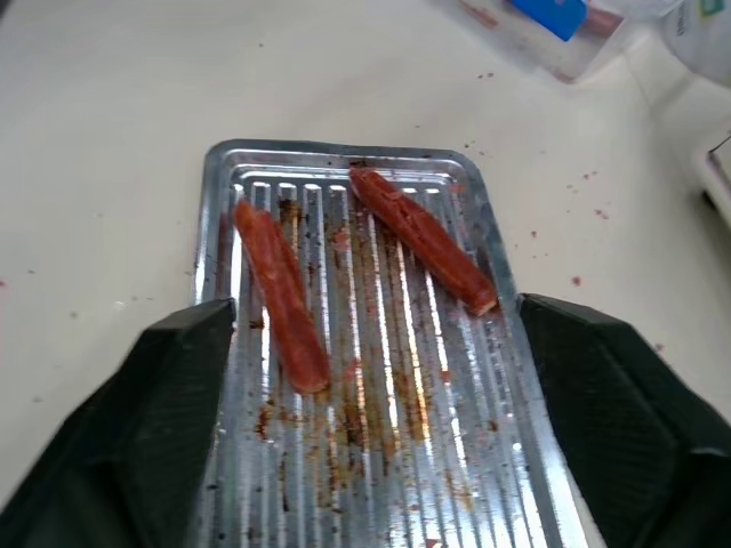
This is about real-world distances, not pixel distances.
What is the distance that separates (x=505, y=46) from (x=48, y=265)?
0.31 metres

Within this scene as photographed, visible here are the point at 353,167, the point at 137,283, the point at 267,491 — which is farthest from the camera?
the point at 353,167

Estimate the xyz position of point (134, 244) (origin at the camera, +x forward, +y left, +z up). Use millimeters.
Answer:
(199, 101, 13)

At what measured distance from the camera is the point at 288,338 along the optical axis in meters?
0.17

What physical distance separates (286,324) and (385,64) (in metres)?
0.20

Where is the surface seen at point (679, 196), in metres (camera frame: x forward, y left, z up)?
(0.266, -0.189, 0.045)

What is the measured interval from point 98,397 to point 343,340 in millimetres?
134

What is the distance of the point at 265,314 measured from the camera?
0.614 feet

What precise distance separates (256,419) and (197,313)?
0.10 metres

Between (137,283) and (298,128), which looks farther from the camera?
(298,128)

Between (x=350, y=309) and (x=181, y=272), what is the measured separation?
0.247 ft

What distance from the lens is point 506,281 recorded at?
0.687 ft

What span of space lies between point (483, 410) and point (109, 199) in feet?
0.63

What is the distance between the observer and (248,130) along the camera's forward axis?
237mm

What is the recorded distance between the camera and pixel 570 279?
0.23 meters

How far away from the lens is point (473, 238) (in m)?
0.22

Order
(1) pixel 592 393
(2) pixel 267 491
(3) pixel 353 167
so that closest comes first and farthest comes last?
(1) pixel 592 393, (2) pixel 267 491, (3) pixel 353 167

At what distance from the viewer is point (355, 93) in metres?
0.27

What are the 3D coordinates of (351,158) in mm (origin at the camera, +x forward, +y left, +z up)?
(227, 5, 58)

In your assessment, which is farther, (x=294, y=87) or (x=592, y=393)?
(x=294, y=87)

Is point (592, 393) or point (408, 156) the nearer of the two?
point (592, 393)

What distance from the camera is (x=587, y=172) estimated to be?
10.53 inches

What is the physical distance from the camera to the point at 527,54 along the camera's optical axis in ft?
1.03
